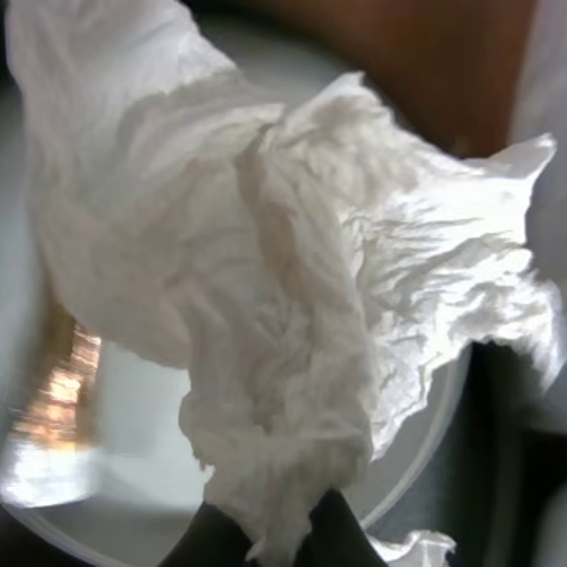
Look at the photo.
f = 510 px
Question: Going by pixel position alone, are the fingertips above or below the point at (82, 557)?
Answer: Above.

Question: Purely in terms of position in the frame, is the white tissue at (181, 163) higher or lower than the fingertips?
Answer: Higher.

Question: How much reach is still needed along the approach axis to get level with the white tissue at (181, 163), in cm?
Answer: ~6.1 cm.

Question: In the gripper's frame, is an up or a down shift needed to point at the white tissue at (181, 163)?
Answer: Up.

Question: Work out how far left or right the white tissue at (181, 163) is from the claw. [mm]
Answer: Left by 24 mm.

